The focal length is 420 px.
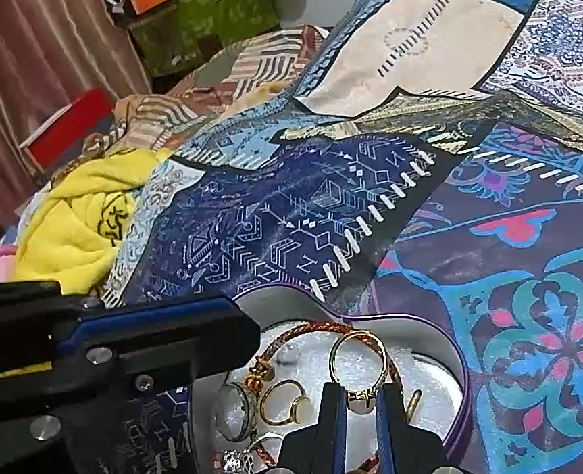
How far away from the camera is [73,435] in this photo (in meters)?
0.066

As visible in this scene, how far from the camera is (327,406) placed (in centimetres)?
9.9

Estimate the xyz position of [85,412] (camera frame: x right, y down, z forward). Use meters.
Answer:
(-0.045, 0.035, 0.076)

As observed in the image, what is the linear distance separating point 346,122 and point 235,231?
7.68 inches

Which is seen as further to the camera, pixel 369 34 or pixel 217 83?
pixel 217 83

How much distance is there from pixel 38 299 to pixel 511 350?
17.0 cm

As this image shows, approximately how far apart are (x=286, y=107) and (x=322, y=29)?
0.559 meters

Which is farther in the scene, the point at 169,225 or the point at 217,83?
the point at 217,83

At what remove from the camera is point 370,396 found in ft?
0.410

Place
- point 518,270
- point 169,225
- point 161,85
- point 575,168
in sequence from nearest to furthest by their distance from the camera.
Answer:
point 518,270, point 575,168, point 169,225, point 161,85

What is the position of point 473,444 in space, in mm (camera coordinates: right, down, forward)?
(64, 74, 125)

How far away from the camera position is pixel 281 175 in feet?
0.830

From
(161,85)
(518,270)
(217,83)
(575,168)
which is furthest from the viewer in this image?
(161,85)

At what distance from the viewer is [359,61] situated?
43.9 cm

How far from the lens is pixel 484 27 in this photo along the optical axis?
0.434 meters

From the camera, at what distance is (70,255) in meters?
0.413

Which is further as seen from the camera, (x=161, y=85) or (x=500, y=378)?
(x=161, y=85)

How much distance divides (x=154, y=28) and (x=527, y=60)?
1.407 meters

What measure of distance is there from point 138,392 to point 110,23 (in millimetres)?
1827

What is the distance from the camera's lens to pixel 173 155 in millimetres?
393

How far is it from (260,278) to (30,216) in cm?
73.3

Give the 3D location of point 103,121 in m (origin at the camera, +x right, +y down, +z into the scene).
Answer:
(-0.519, -0.325, 1.032)

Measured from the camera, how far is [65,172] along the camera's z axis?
2.644ft
